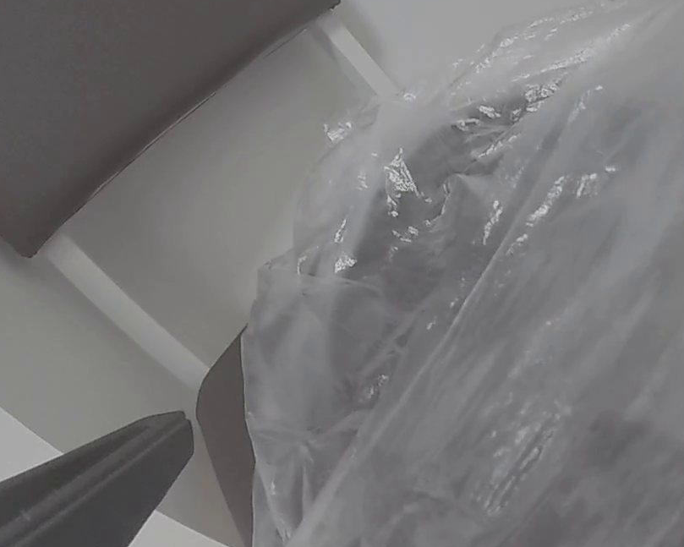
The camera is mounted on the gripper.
pixel <200, 526> z-depth	276 mm
measured depth of pixel <231, 243>	497 mm
camera proximity pixel <109, 451> vs pixel <212, 273>	Pixel <109, 451>
pixel <35, 440> depth (from camera)	220 mm
pixel <68, 223> range from camera	337 mm
